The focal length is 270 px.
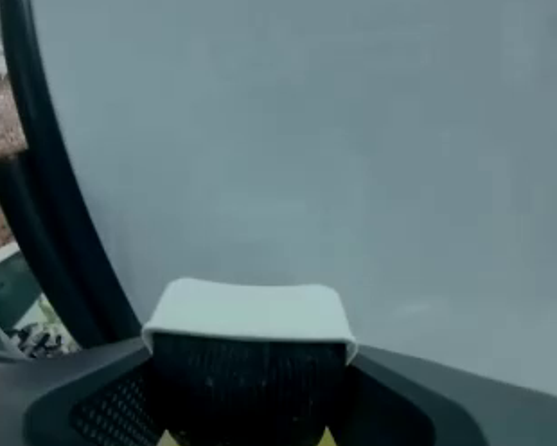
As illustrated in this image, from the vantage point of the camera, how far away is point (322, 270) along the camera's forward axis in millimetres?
105

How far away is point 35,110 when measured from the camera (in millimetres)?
72

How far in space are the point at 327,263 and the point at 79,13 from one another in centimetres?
12.5

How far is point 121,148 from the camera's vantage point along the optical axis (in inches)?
3.17

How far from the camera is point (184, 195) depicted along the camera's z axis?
3.53 inches

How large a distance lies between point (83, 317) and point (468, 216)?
17.3 cm

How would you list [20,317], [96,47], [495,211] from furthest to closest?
1. [20,317]
2. [495,211]
3. [96,47]

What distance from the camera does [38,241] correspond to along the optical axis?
0.292 feet

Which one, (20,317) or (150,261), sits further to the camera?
(20,317)

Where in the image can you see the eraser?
(248, 356)

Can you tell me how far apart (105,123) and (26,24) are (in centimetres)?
5.3

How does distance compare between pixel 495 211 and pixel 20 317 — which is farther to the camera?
pixel 20 317

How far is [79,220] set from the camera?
91 mm

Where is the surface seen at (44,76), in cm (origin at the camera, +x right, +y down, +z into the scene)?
(-8.4, -5.3, 6.9)

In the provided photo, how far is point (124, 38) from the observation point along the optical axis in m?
0.066

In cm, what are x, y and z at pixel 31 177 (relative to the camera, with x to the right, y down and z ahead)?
(-9.8, -1.8, 8.2)

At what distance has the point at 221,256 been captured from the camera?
3.98 inches

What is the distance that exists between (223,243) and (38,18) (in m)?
0.109
